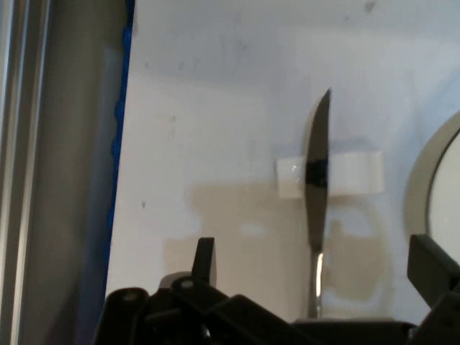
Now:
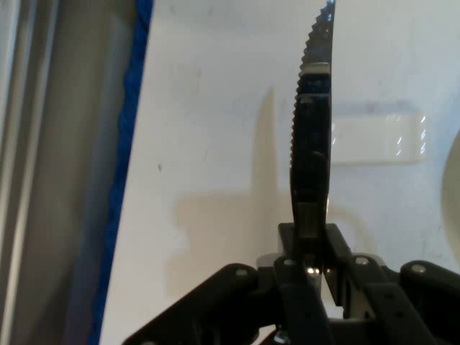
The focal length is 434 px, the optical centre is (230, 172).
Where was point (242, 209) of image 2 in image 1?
[221, 242]
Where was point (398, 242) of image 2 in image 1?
[364, 268]
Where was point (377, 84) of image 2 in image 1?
[337, 124]
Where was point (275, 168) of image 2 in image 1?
[249, 203]
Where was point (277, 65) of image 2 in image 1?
[245, 109]
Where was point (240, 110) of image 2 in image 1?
[214, 150]
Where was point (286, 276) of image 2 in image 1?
on the gripper
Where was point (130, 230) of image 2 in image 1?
[120, 263]
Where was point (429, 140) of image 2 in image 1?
[387, 172]
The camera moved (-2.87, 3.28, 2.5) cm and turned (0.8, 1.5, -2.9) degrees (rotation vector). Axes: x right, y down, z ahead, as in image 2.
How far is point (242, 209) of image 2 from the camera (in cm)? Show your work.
Same point in image 1: (221, 242)
Lens distortion: small
Corrected for the turn = (221, 242) rotated by (-0.8, -1.5, 2.9) degrees = (206, 247)
Disparity in y = 247 - 209 = 38 px
Pixels from centre = 247 - 172 = 75 px
Depth = (focal length * move down - pixels from centre * move ahead) / disparity = (434 * 3.28 - 75 * 2.5) / 38 = (1423.52 - 187.5) / 38 = 1236.02 / 38 = 32.5 cm
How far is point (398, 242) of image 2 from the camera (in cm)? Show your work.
Same point in image 1: (364, 268)
Lens distortion: small
Corrected for the turn = (364, 268) rotated by (-0.8, -1.5, 2.9) degrees = (347, 280)
Disparity in x = 347 - 398 = -51 px
Pixels from centre = 347 - 230 = 117 px
Depth = (focal length * move right - pixels from centre * move ahead) / disparity = (434 * (-2.87) - 117 * 2.5) / (-51) = (-1245.58 - 292.5) / (-51) = -1538.08 / (-51) = 30.2 cm
